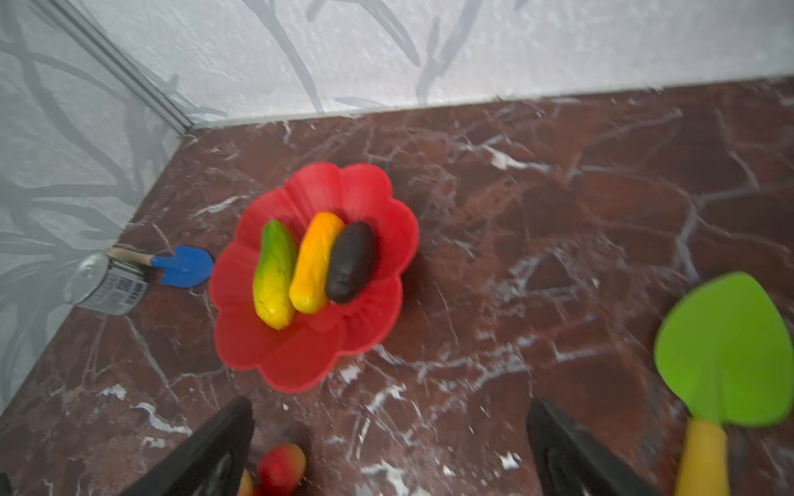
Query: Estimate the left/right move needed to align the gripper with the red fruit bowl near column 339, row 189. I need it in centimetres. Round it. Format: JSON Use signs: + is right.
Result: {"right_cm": -6}
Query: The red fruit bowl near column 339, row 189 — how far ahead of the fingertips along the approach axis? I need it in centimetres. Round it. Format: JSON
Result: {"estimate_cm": 30}
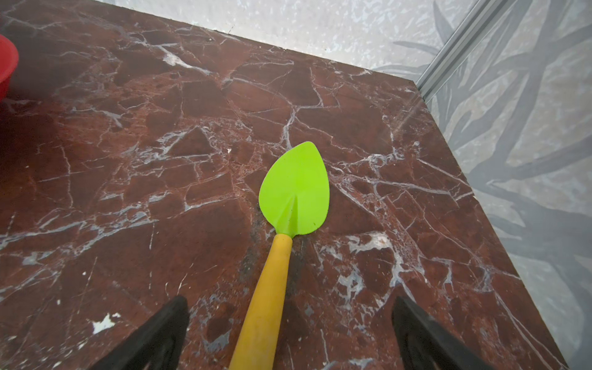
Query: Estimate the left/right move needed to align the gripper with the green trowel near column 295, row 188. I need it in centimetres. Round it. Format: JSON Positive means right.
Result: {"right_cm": 1}
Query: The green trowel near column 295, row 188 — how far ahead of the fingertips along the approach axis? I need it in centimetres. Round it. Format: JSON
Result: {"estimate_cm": 13}
